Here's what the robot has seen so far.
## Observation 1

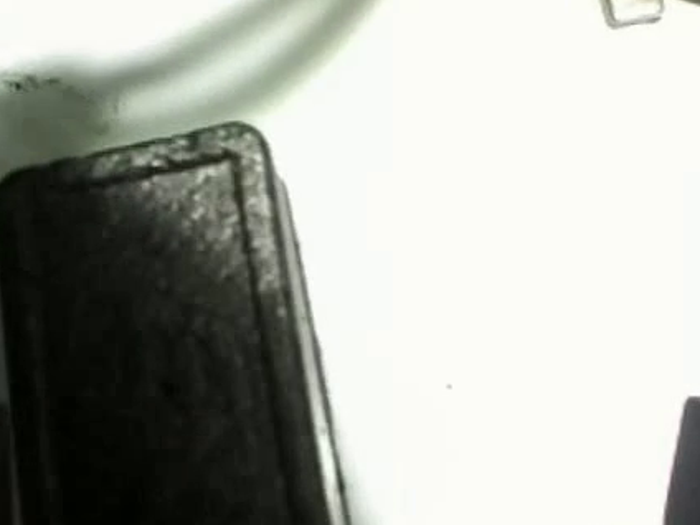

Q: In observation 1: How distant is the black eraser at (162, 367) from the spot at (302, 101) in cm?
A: 7
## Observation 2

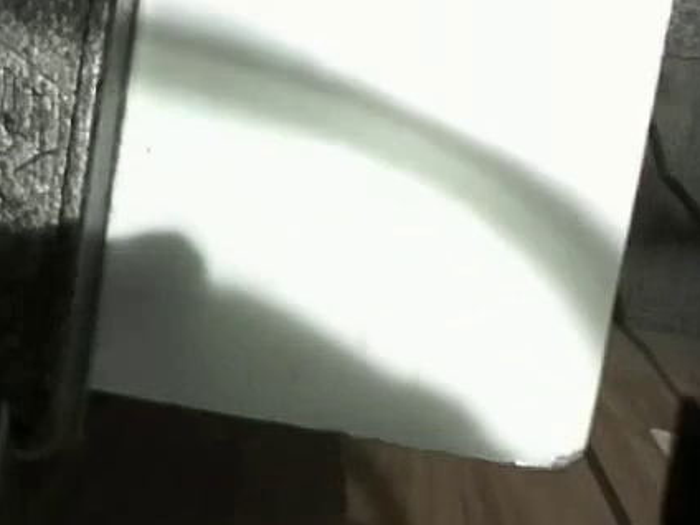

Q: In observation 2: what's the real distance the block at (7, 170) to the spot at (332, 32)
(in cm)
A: 9
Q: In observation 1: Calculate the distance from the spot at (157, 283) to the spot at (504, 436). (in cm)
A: 7
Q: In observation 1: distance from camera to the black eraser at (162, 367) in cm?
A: 20
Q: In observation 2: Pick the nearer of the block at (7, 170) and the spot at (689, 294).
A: block at (7, 170)
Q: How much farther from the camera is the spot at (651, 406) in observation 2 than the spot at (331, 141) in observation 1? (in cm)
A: 79
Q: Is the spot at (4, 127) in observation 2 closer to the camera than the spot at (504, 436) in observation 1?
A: no
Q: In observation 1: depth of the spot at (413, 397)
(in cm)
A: 22
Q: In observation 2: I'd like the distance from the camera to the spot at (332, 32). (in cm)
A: 31
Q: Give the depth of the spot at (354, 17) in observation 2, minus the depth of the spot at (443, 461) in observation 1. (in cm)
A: 9
